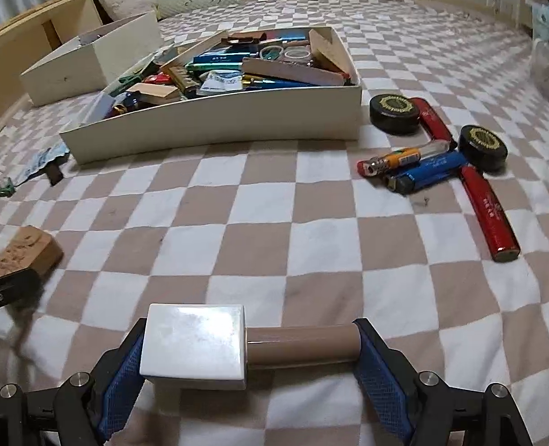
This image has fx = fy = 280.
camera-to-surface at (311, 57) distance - 0.269 m
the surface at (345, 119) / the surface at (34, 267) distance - 0.260 m
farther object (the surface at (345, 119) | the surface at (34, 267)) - The surface at (345, 119)
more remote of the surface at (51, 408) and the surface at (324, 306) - The surface at (324, 306)
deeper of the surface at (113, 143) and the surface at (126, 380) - The surface at (113, 143)
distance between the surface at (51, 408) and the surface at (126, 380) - 0.028 m
